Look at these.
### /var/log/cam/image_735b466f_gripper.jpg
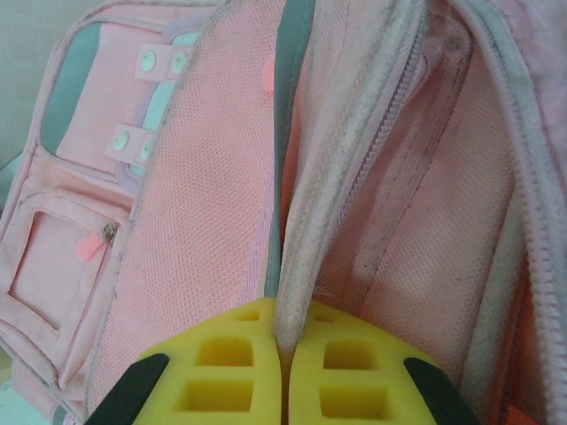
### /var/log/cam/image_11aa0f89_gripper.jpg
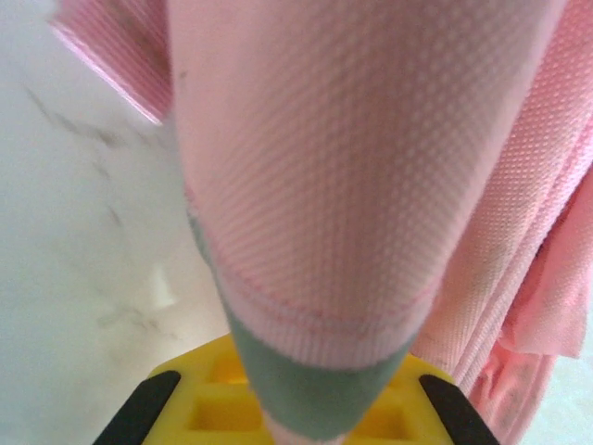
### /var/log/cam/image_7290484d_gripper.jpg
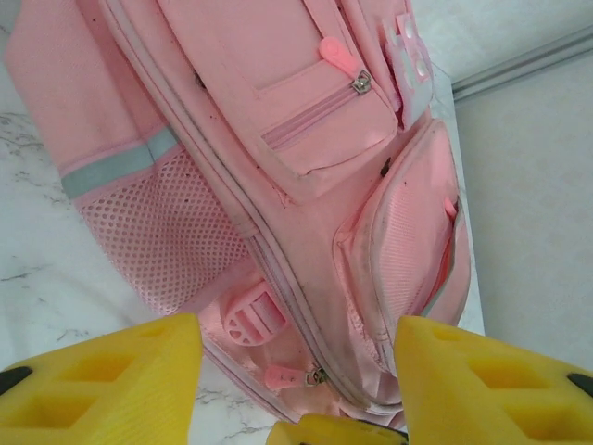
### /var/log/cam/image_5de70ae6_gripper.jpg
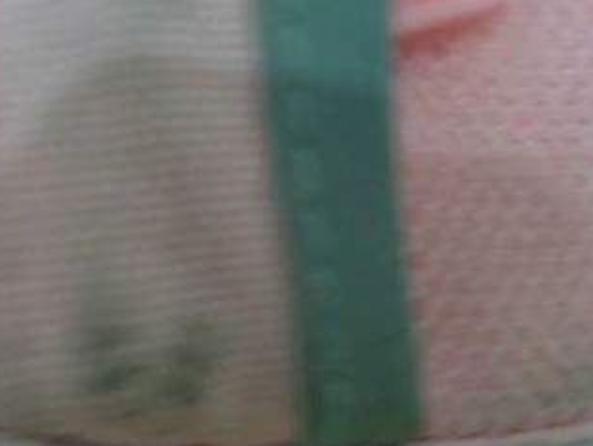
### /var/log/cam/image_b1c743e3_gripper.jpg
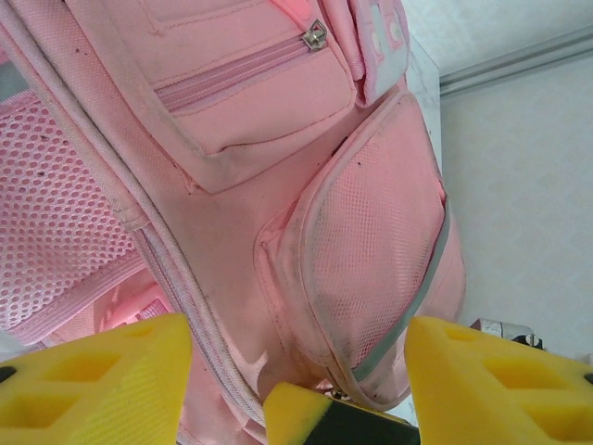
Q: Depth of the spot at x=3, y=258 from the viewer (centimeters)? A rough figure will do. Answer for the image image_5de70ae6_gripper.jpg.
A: 6 cm.
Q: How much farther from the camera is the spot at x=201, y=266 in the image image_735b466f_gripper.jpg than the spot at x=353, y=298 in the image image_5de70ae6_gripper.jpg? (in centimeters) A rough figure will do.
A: 6 cm.
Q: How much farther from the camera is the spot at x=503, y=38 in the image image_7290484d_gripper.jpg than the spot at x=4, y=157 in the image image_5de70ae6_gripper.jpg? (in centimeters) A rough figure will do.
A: 52 cm.
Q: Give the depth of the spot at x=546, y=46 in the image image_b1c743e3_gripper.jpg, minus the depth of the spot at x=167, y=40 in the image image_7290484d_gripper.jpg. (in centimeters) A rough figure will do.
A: 43 cm.
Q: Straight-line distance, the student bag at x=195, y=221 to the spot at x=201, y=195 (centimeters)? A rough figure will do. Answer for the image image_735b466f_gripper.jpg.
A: 1 cm.
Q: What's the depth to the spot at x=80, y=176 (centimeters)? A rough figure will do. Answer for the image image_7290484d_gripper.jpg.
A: 15 cm.
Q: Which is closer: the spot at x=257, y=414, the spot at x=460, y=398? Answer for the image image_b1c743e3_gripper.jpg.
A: The spot at x=460, y=398.
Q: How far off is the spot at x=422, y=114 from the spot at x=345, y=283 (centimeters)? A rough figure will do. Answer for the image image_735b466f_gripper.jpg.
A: 5 cm.
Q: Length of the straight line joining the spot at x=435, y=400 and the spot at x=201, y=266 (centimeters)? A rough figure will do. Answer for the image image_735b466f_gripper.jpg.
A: 9 cm.
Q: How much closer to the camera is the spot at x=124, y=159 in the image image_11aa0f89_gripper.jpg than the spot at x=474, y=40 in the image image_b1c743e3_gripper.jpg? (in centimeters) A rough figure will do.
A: 52 cm.
